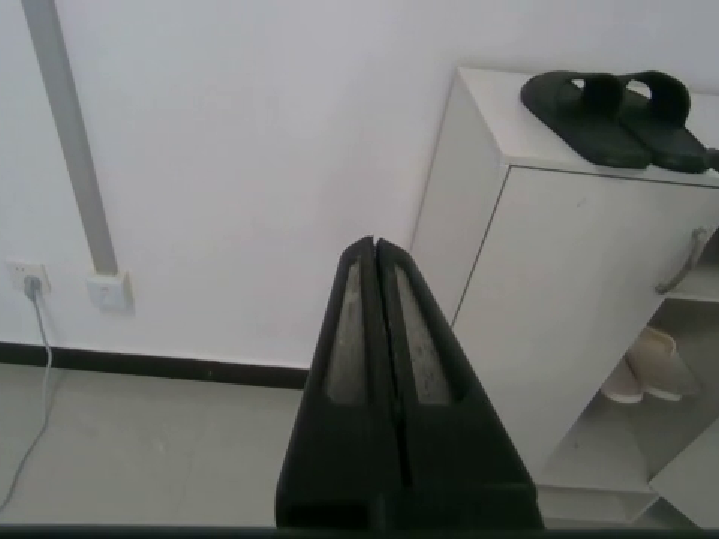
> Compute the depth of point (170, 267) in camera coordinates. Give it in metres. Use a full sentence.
The range from the camera to point (170, 267) is 0.569 m.
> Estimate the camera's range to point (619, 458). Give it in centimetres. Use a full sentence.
The distance between the lens and point (619, 458) is 61.2 cm.
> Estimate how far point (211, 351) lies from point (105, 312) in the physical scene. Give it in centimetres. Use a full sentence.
The 3D distance between point (105, 312) and point (211, 351) comes to 14.5 cm.
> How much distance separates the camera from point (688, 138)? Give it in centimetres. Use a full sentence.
Relative to the camera, point (688, 138) sits at a depth of 33.7 cm.
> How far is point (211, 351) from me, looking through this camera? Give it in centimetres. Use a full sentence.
The camera sees point (211, 351) at a depth of 66.0 cm.
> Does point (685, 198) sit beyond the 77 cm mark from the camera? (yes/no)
No
